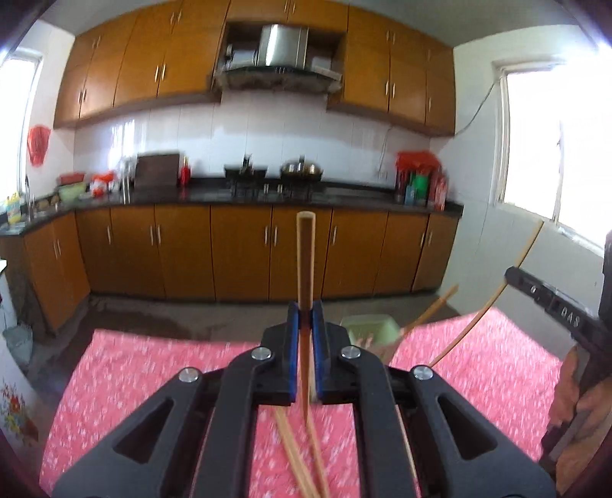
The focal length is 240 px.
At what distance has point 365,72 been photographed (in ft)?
4.32

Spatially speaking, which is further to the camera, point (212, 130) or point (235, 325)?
point (212, 130)

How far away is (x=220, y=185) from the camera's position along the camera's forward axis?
5.465 ft

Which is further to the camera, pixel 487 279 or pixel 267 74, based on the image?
pixel 487 279

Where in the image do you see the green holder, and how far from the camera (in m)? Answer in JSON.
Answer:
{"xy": [367, 328], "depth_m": 0.354}

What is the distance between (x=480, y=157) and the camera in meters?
1.37

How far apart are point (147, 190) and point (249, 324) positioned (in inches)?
50.89

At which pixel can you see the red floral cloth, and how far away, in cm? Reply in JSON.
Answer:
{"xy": [126, 368], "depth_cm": 31.5}

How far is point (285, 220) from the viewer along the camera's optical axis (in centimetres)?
142.0

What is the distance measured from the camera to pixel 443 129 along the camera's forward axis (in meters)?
1.57

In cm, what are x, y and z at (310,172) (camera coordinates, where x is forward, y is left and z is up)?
(152.4, -4.2, 52.3)

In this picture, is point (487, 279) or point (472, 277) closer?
point (487, 279)

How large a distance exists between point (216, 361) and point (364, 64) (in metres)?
1.91

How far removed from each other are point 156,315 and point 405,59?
2.70 metres

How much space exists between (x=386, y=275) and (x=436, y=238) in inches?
20.46

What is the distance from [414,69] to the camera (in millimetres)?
1336

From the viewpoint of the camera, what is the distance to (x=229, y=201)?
1309 mm

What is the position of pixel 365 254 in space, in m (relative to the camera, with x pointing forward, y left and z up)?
(1.619, -0.431, -0.031)

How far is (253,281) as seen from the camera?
1534 millimetres
